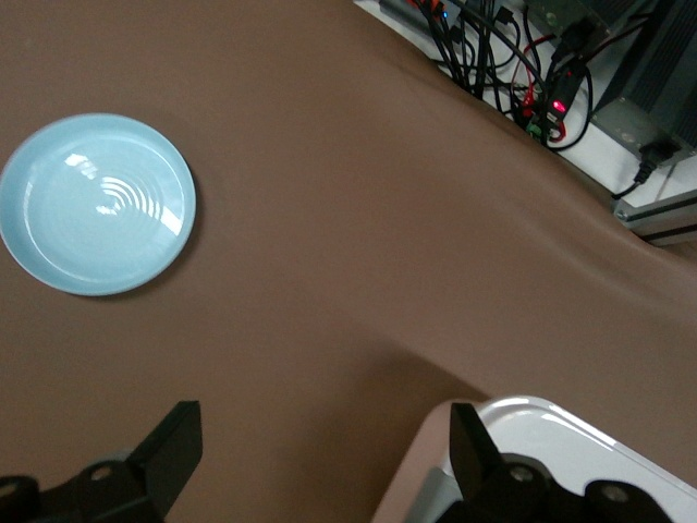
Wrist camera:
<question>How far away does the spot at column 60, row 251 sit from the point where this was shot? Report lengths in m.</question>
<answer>The camera is 0.422 m from the spot at column 60, row 251.</answer>
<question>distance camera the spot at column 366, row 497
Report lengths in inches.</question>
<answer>Depth: 17.3 in.</answer>
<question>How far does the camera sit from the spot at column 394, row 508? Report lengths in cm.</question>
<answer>Its depth is about 38.7 cm.</answer>
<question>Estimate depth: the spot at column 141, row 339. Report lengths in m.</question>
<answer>Around 0.426 m.</answer>
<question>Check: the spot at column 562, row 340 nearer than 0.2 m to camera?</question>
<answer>no</answer>
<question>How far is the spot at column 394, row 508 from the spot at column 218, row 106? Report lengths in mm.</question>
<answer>Just about 452 mm.</answer>
